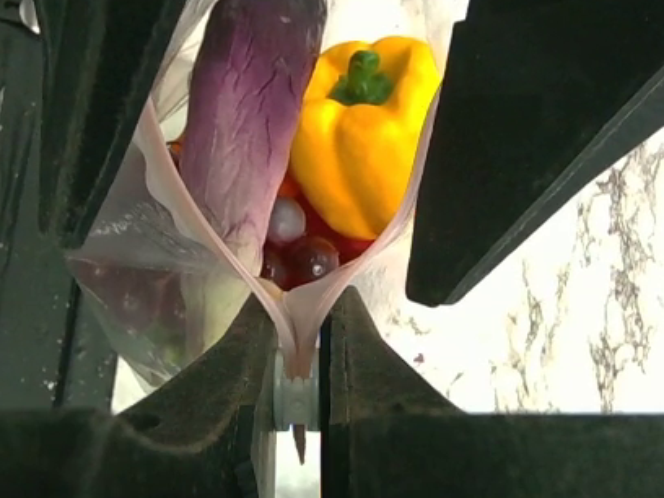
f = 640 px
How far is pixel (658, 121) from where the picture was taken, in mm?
Somewhere near 108 millimeters.
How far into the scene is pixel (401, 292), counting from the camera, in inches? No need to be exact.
It's about 19 inches away.
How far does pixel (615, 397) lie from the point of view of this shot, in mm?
Depth: 523 millimeters.
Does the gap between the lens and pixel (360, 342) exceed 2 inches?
yes
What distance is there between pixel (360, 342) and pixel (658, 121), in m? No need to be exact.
I get 0.06 meters.
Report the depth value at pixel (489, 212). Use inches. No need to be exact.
Approximately 5 inches.
